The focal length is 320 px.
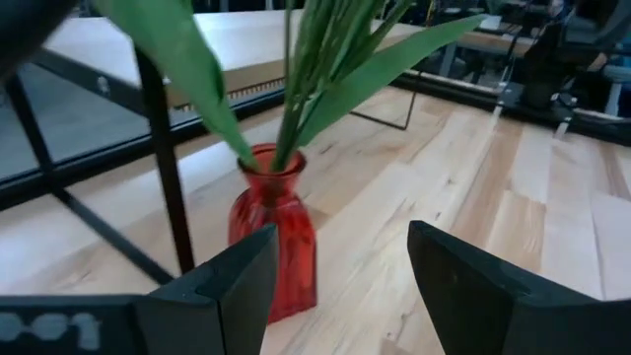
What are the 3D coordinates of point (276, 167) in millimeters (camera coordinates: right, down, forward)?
(-21, -7, 164)

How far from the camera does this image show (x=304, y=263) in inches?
7.65

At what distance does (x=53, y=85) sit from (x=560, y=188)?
367.6cm

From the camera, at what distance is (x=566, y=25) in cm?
49.8

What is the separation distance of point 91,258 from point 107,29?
0.570 ft

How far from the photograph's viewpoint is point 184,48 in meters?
0.098

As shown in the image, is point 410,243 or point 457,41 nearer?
point 410,243

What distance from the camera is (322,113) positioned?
154mm

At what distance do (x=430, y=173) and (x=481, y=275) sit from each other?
0.345 m

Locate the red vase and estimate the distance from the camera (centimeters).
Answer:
[296,252], 18.7 centimeters

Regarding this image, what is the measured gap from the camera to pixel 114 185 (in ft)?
1.048

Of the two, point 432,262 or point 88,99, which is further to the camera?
point 88,99

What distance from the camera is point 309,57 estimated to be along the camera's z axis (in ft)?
0.452

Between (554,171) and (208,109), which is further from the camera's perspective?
(554,171)

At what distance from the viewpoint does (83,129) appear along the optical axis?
2.176 m

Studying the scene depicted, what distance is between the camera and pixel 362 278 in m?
0.248

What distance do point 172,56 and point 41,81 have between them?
3.756m

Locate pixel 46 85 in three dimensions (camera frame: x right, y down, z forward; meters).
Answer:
(-2.385, -0.839, 2.780)
